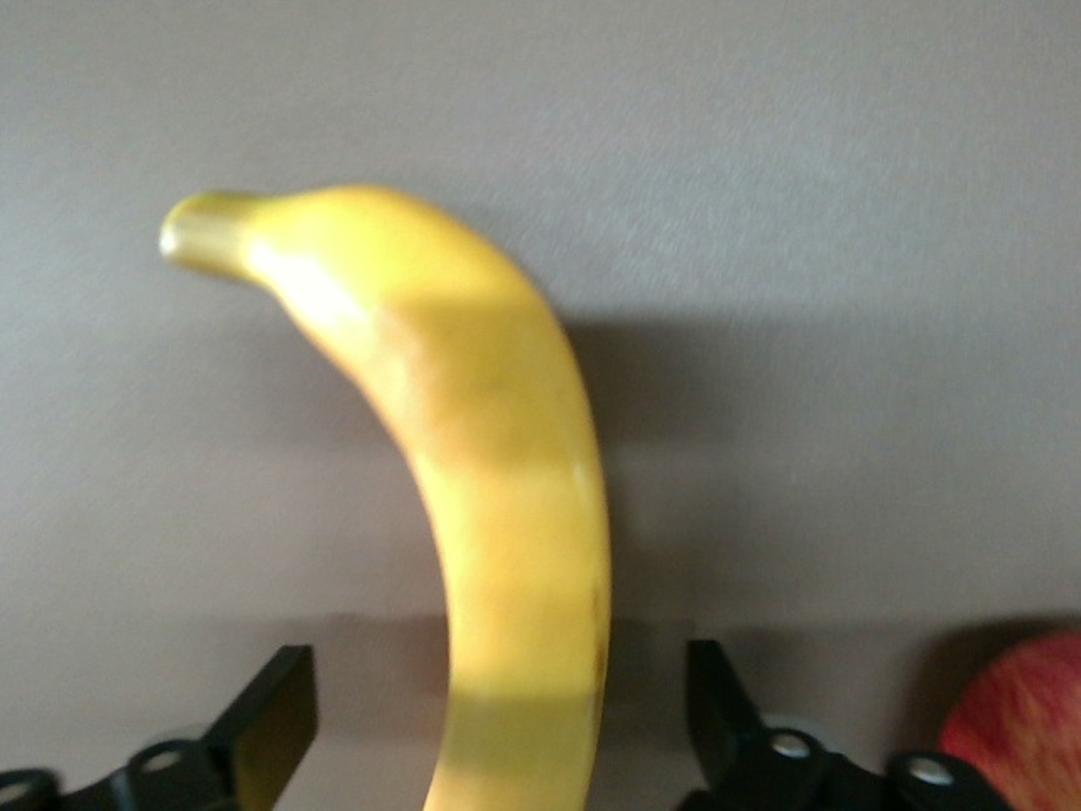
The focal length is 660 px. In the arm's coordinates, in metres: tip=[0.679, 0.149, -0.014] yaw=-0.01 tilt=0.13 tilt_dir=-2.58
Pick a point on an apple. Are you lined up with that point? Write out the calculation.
Apple: at (1015, 722)
Going straight down, the gripper lands at: (504, 660)
Error right in the picture ≈ 0.108 m
Error up in the picture ≈ 0.004 m
Picture right, in the arm's axes = (cos(yaw), sin(yaw)) = (cos(-0.01), sin(-0.01)) = (1.000, -0.010)
Picture up, in the arm's axes = (-sin(yaw), cos(yaw)) = (0.010, 1.000)
Move = error right × picture right + error up × picture up = 0.108 × (1.000, -0.010) + 0.004 × (0.010, 1.000) = (0.108, 0.003) m
New position = tip + move = (0.679, 0.149) + (0.108, 0.003) = (0.787, 0.152) m
Distance to move = √(0.108² + 0.003²) = 0.108 m
Lined up (within 0.02 m)? 0.108 ≥ 0.02, so no
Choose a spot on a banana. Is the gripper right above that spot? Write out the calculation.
Banana: at (429, 320)
Going straight down, the gripper lands at: (504, 660)
Error right in the picture ≈ -0.005 m
Error up in the picture ≈ 0.085 m
Picture right, in the arm's axes = (cos(yaw), sin(yaw)) = (cos(-0.01), sin(-0.01)) = (1.000, -0.010)
Picture up, in the arm's axes = (-sin(yaw), cos(yaw)) = (0.010, 1.000)
Move = error right × picture right + error up × picture up = -0.005 × (1.000, -0.010) + 0.085 × (0.010, 1.000) = (-0.004, 0.085) m
New position = tip + move = (0.679, 0.149) + (-0.004, 0.085) = (0.675, 0.234) m
Distance to move = √((-0.004)² + 0.085²) = 0.085 m
Lined up (within 0.02 m)? 0.085 ≥ 0.02, so no
